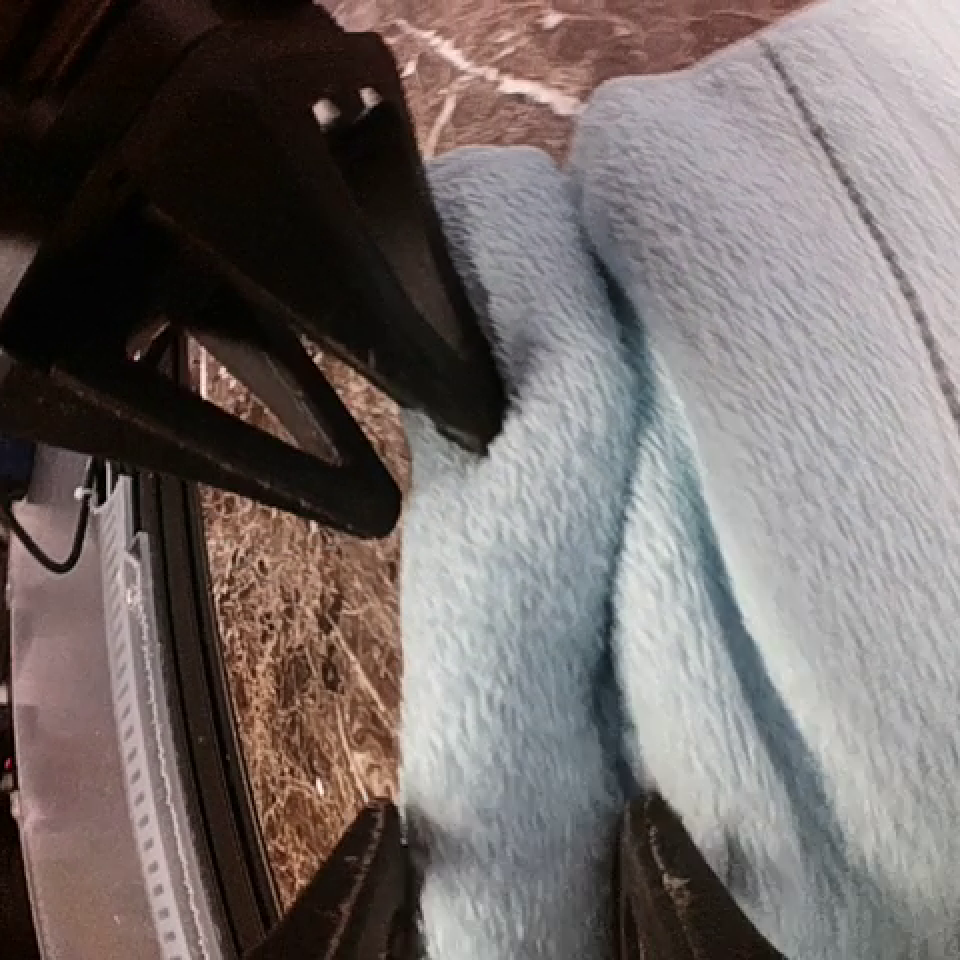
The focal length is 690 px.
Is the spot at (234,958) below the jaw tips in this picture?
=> yes
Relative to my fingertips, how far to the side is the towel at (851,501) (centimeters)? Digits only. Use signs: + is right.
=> +4.7
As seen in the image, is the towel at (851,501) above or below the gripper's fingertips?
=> above
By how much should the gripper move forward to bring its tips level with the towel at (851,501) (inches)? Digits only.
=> 0.6
